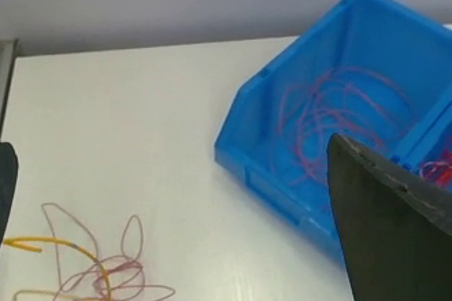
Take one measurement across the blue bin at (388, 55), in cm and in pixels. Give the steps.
Real size ≈ 24.9 cm
Edge pixels: (267, 203), (412, 11)
Size in the image = sqrt((412 - 267)^2 + (203 - 11)^2) = 241 px
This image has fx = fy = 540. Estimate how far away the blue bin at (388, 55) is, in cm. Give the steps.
Depth = focal length * real size / size in the image = 540 * 24.9 / 241 = 55.8 cm
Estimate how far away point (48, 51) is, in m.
0.73
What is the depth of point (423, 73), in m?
0.58
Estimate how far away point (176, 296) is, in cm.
49.5
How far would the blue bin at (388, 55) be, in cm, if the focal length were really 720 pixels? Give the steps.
Depth = focal length * real size / size in the image = 720 * 24.9 / 241 = 74.4 cm
